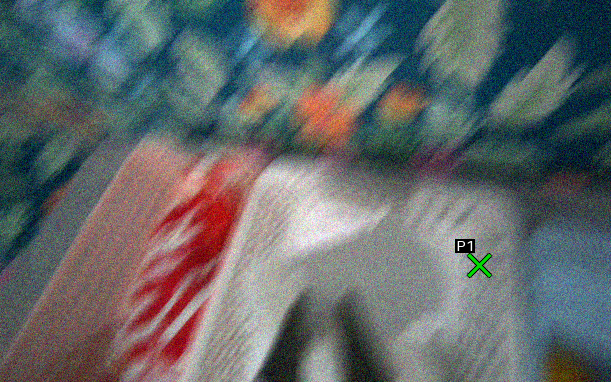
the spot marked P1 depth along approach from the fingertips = 72mm
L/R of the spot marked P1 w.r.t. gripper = right
